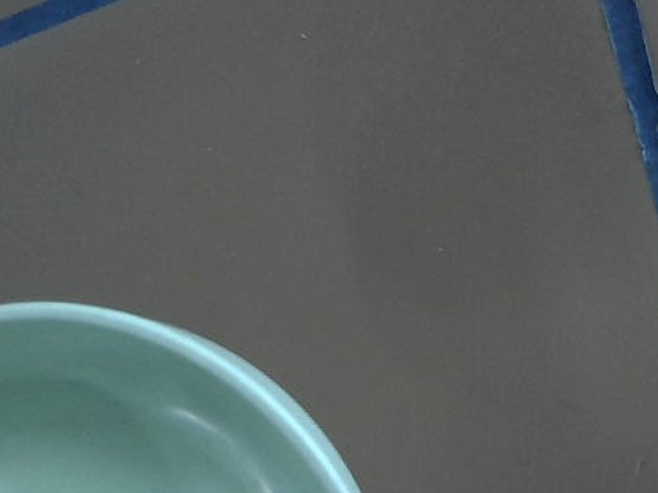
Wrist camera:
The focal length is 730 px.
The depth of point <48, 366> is 191 mm.
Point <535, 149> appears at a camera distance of 234 mm.
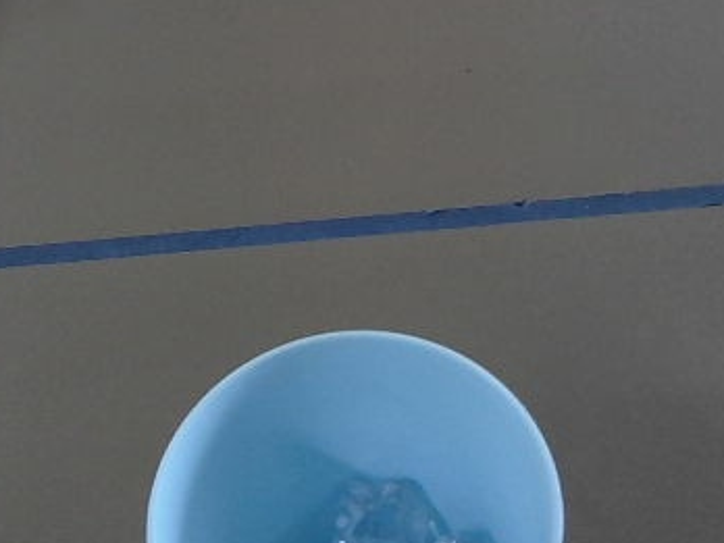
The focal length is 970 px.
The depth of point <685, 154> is 353 mm.
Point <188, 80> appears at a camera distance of 403 mm.
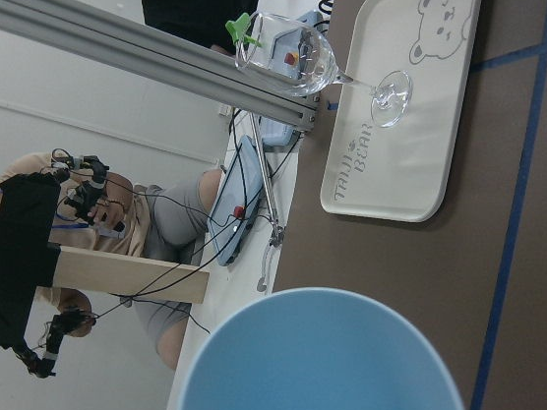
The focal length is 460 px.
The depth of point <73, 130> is 2282 mm.
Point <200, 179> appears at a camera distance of 1453 mm.
